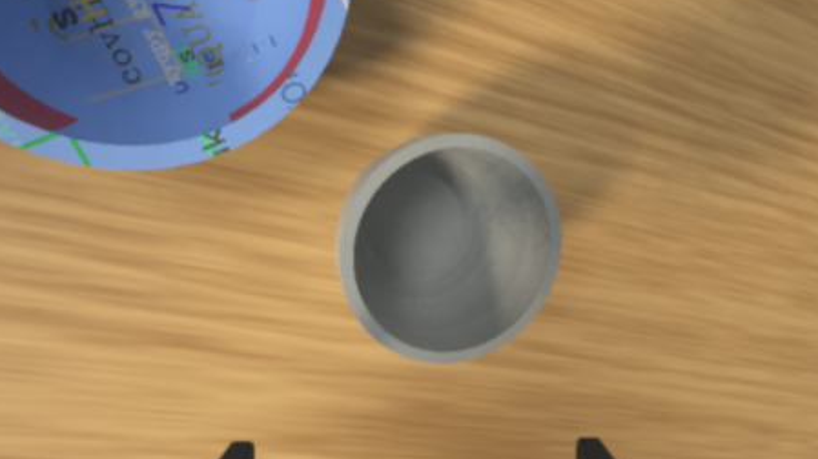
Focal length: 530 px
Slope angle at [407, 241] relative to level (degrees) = 0
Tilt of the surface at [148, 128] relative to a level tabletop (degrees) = 68
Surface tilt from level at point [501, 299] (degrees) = 84
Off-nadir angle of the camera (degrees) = 19
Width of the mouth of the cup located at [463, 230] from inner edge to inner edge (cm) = 5.3
